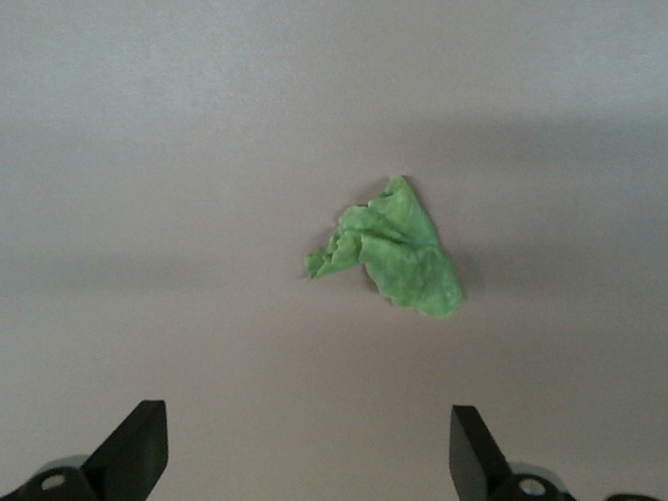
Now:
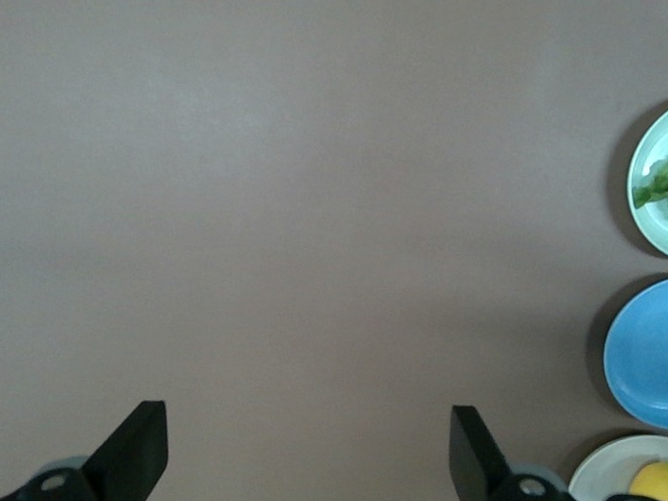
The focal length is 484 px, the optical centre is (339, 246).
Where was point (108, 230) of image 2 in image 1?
[15, 229]
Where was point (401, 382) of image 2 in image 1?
[517, 410]
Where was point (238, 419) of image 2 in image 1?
[272, 484]
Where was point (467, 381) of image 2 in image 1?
[622, 398]
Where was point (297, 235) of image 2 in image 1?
[332, 201]
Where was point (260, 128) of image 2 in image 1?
[242, 15]
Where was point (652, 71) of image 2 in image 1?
out of view
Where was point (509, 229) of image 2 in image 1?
out of view
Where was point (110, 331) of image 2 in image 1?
[55, 382]
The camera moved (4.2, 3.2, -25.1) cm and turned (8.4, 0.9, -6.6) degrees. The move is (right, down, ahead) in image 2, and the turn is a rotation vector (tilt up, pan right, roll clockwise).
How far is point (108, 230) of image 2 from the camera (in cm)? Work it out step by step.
In image 1: (15, 229)
Lens distortion: small
With the camera's turn undone = (15, 229) rotated by (-8.4, -0.9, 6.6) degrees = (4, 262)
Parallax in x = 4 - 108 = -104 px
Pixels from centre = 4 - 339 = -335 px
Depth = (focal length × move right - pixels from centre × move ahead) / parallax = (484 × 4.2 - (-335) × (-25.1)) / (-104) = (2032.8 - 8408.5) / (-104) = -6375.7 / (-104) = 61.3 cm
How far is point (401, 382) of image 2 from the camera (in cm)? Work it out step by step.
In image 1: (517, 410)
Lens distortion: small
With the camera's turn undone = (517, 410) rotated by (-8.4, -0.9, 6.6) degrees = (495, 513)
Parallax in y = 513 - 382 = 131 px
Pixels from centre = 513 - 246 = 267 px
Depth = (focal length × move down - pixels from centre × move ahead) / parallax = (484 × 3.2 - 267 × (-25.1)) / 131 = (1548.8 - (-6701.7)) / 131 = 8250.5 / 131 = 63.0 cm
